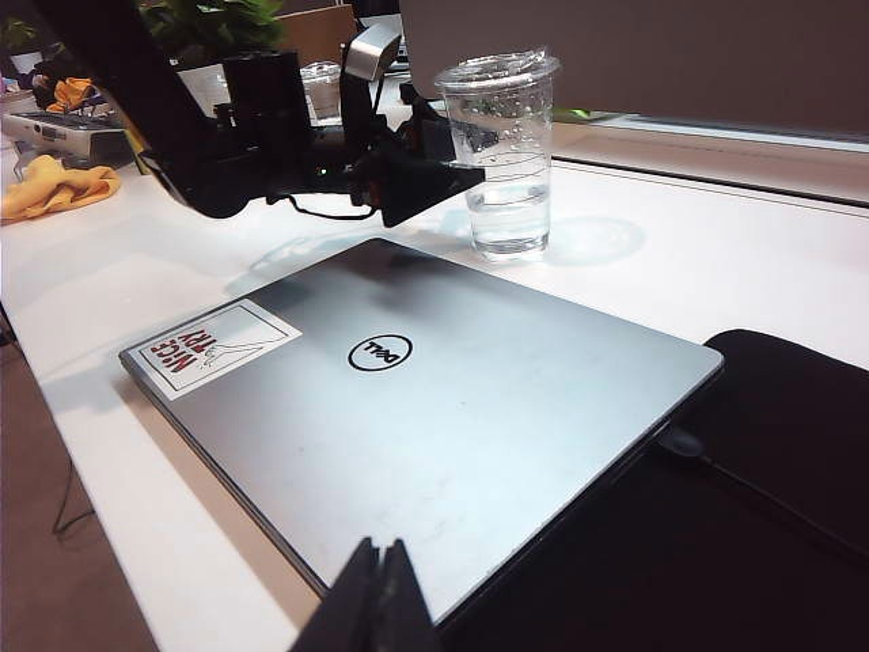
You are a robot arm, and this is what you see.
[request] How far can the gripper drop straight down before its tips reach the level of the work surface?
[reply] 143 mm
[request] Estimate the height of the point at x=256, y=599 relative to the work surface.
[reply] 0 mm
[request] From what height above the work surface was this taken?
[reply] 222 mm
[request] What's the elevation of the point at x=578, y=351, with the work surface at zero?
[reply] 22 mm
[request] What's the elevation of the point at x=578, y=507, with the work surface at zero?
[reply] 16 mm
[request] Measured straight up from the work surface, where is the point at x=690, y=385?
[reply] 22 mm
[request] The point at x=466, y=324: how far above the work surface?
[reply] 22 mm
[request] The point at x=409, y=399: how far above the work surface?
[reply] 21 mm
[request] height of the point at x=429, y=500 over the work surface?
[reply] 22 mm
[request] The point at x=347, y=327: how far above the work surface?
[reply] 21 mm
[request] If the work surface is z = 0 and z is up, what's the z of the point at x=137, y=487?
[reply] 0 mm
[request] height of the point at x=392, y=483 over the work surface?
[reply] 22 mm
